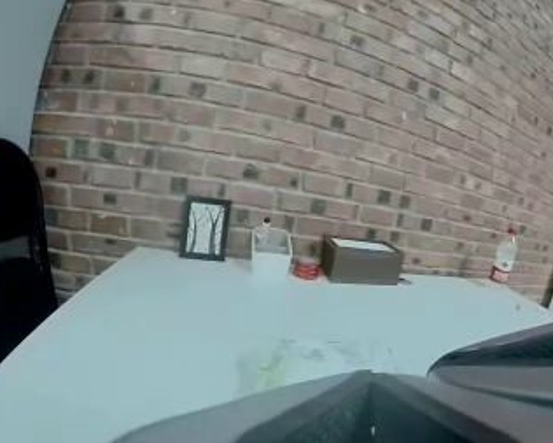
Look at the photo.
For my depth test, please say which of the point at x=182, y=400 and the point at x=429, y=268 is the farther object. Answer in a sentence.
Looking at the point at x=182, y=400 and the point at x=429, y=268, the one further back is the point at x=429, y=268.
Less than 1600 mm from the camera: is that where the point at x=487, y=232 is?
yes
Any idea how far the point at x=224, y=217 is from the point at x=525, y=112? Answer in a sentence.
The segment joining the point at x=224, y=217 and the point at x=525, y=112 has a length of 1141 mm.
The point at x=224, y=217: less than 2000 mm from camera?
yes
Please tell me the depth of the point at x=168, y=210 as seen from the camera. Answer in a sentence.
The depth of the point at x=168, y=210 is 697 mm.
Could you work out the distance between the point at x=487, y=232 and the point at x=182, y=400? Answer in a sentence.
The point at x=182, y=400 lies at a distance from the point at x=487, y=232 of about 1037 mm.
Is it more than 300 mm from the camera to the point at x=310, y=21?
yes
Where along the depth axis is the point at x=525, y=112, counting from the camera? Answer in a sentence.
By my estimate, the point at x=525, y=112 is 688 mm from the camera.
